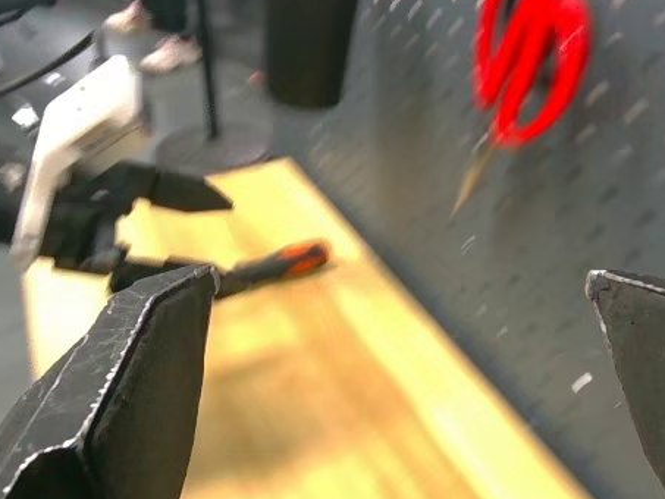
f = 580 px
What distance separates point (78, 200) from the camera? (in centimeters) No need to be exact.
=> Point (78, 200) sits about 32 centimetres away.
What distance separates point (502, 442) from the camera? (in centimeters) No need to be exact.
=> Point (502, 442) sits about 38 centimetres away.
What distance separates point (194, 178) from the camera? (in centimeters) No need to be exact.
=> Point (194, 178) sits about 37 centimetres away.
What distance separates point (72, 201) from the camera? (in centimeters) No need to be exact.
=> Point (72, 201) sits about 32 centimetres away.
